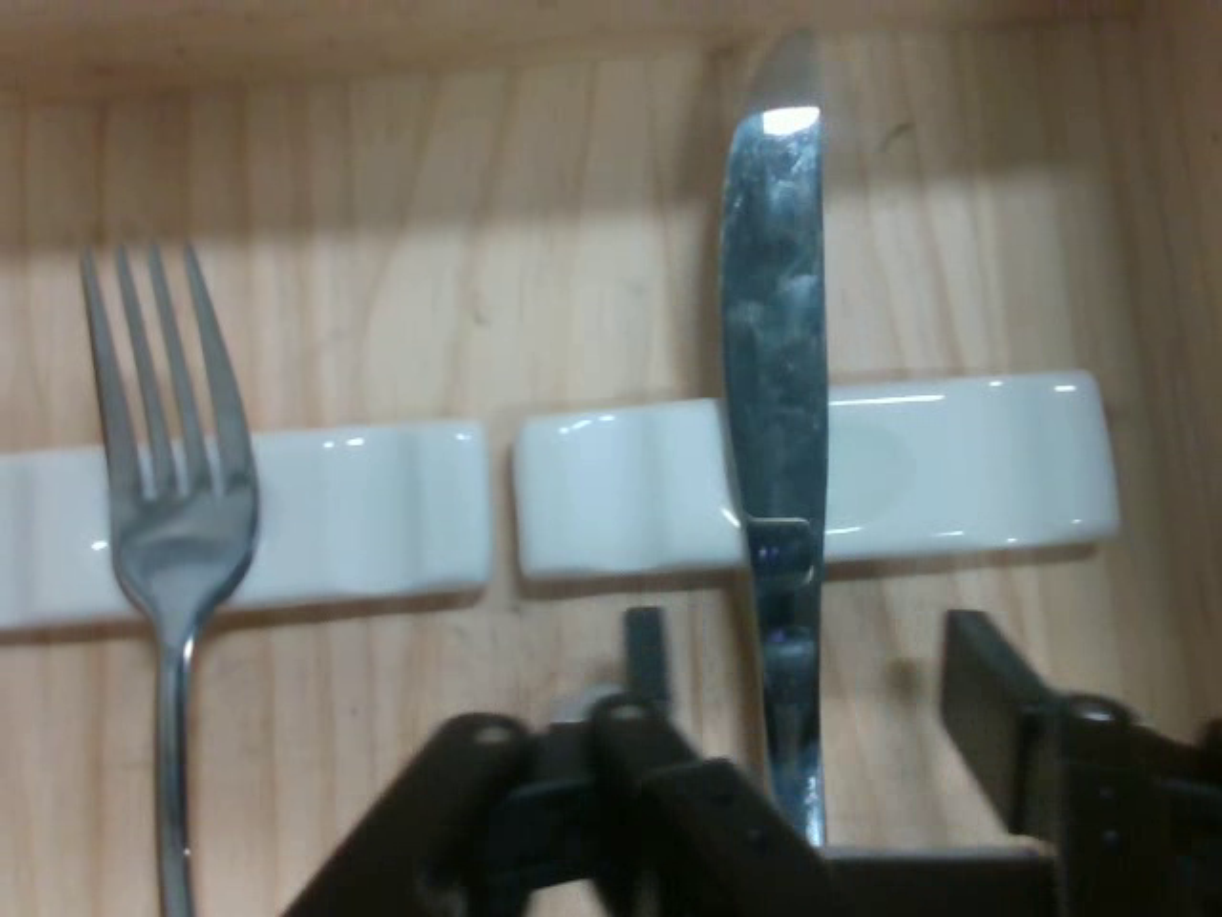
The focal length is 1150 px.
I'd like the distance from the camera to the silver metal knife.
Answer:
About 22.7 cm from the camera.
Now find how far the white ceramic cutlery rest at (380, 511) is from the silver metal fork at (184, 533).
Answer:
Looks like 3.7 cm.
